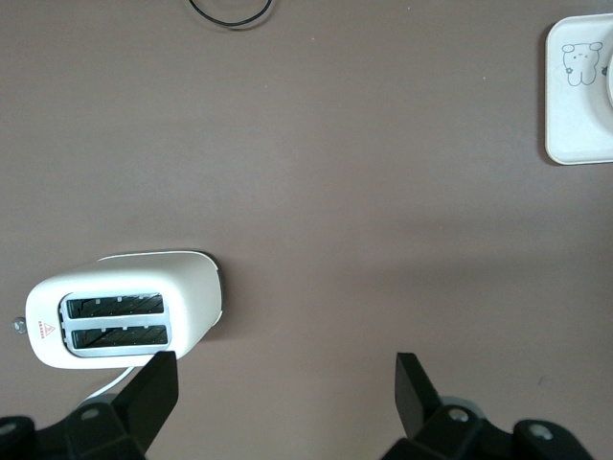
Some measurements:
What distance is the surface at (389,359) from the camera at?
63.7 cm
Guess how far the surface at (398,77) is from the lens.
58.8 cm
What is the depth value of the surface at (161,252)?
62.6 cm
If you stretched a string from the surface at (389,359) straight to the surface at (470,336), how long would it be?
14.3 cm
distance from camera to the surface at (48,180)?
62.5 cm
140 cm — is the surface at (599,84) closer than that to the camera? (Y/N)
Y
Distance between the surface at (48,180) and the surface at (599,84) please
90.7 cm
i need the depth for the surface at (470,336)
62.8 cm
